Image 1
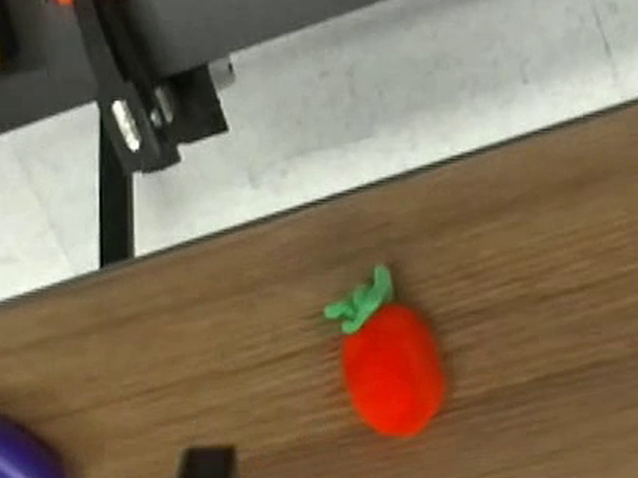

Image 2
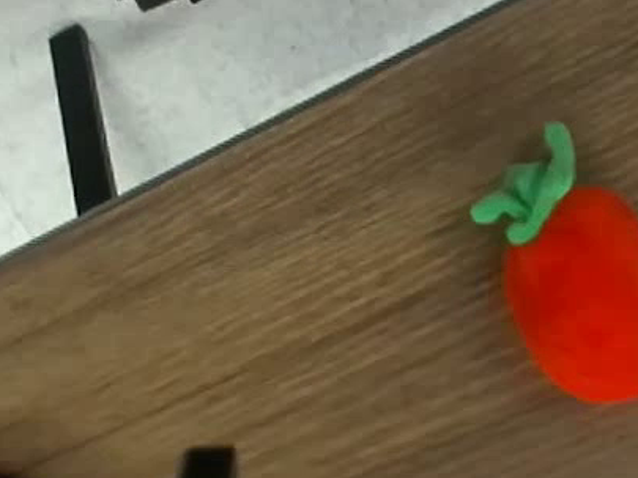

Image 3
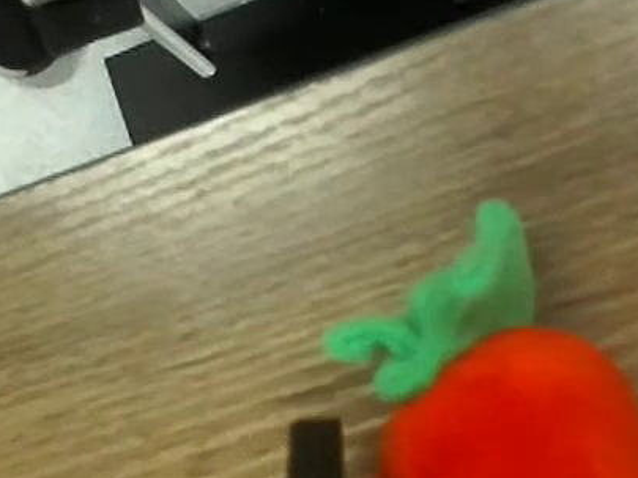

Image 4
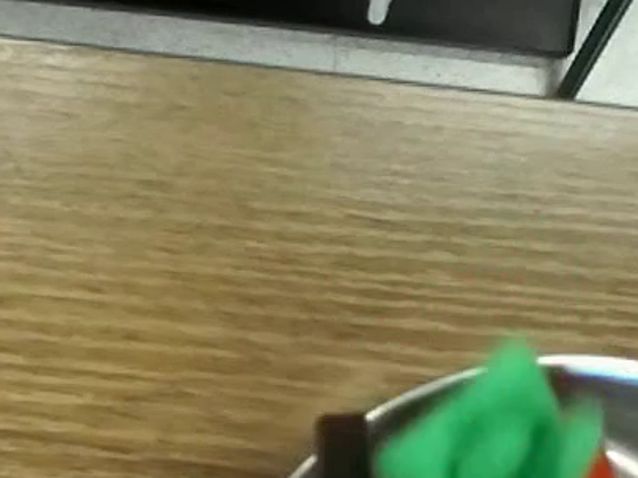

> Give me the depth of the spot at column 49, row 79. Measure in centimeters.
Approximately 23.6 cm
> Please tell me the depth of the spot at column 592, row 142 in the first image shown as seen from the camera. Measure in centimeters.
Approximately 50.5 cm
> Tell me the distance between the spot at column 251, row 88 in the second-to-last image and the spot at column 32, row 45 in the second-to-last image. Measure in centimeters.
Approximately 16.7 cm
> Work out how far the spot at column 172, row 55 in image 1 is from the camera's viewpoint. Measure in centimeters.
Approximately 48.1 cm
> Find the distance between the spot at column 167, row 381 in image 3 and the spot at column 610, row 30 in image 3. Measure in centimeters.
Approximately 9.6 cm
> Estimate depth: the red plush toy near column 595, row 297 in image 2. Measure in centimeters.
Approximately 28.6 cm
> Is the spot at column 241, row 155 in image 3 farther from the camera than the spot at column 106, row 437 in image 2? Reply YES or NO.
NO
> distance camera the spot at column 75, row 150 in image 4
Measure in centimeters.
Approximately 23.5 cm
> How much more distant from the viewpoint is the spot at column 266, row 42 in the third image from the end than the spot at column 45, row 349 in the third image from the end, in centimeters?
Approximately 65.3 cm
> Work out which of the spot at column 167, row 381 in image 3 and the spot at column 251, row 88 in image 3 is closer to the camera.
The spot at column 167, row 381 in image 3
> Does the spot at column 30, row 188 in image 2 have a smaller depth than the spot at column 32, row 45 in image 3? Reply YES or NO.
NO
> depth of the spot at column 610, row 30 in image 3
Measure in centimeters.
Approximately 19.4 cm
